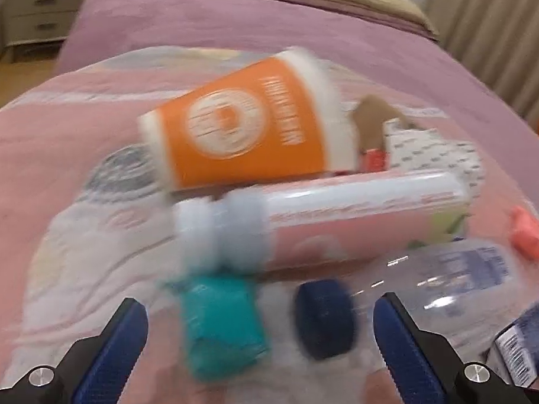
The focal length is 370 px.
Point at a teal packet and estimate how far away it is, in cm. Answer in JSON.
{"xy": [220, 331], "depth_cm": 15.1}
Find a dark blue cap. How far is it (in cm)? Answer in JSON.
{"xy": [326, 319], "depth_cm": 15.8}
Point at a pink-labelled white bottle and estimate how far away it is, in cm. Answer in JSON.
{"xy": [322, 219], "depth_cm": 17.6}
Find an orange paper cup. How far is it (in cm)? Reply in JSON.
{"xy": [245, 121], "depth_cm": 19.5}
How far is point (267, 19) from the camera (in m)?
1.137
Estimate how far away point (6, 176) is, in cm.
19.5
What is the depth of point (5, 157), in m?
0.203
